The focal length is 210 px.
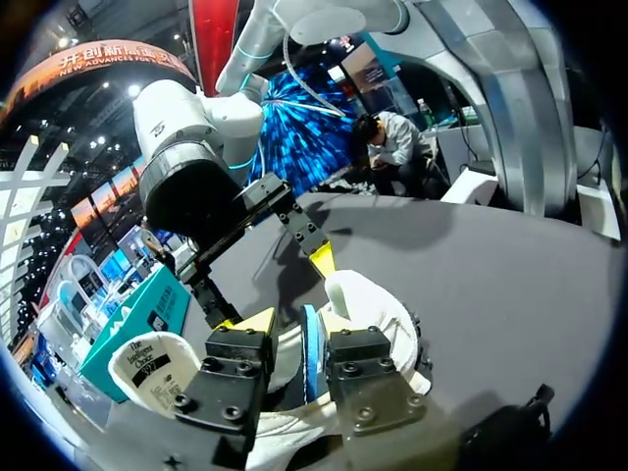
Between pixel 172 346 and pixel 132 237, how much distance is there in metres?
6.599

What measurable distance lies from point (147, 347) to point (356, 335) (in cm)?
12.4

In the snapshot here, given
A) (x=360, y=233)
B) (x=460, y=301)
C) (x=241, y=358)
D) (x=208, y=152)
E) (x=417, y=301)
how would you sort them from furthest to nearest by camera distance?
(x=360, y=233) > (x=417, y=301) > (x=460, y=301) > (x=208, y=152) > (x=241, y=358)

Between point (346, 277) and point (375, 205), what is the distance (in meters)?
0.381

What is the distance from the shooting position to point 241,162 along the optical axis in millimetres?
331

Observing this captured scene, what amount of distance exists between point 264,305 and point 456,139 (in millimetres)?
1087

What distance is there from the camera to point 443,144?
852 millimetres

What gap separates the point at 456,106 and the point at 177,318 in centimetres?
141.6

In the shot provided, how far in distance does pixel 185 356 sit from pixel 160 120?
0.232 meters

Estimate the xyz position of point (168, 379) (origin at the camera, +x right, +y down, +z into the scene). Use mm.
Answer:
(-95, 99, 92)

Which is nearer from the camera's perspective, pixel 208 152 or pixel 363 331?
pixel 363 331

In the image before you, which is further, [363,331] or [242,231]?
[242,231]

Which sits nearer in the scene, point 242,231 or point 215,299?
point 215,299

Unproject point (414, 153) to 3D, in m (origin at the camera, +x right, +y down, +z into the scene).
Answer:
(0.797, -0.603, 1.309)

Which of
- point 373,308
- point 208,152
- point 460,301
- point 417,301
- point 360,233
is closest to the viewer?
point 373,308

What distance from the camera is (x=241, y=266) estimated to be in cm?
58.0

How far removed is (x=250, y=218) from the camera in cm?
17.7

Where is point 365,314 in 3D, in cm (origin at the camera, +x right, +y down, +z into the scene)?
(3.2, 4.4, 10.5)

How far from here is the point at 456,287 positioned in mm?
181

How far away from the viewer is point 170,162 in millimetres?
107

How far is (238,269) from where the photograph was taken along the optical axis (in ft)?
1.894

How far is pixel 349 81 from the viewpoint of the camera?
401.8 cm

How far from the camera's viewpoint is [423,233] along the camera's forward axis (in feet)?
0.949
